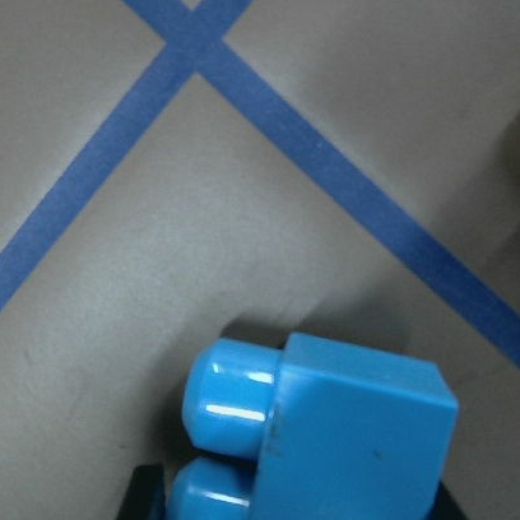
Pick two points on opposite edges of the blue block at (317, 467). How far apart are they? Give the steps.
True span ≈ 4.8 cm
Endpoints: (212, 452), (437, 485)
Span in pixels = √((437 − 212)² + (485 − 452)²) = 227 px
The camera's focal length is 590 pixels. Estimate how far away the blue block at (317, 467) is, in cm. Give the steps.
Depth = focal length × true span / span in pixels = 590 × 4.8 / 227 = 12.5 cm
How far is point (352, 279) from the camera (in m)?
0.155
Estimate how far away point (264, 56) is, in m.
0.148
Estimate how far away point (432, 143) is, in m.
0.147
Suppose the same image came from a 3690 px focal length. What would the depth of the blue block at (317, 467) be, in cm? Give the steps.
Depth = focal length × true span / span in pixels = 3690 × 4.8 / 227 = 78.0 cm
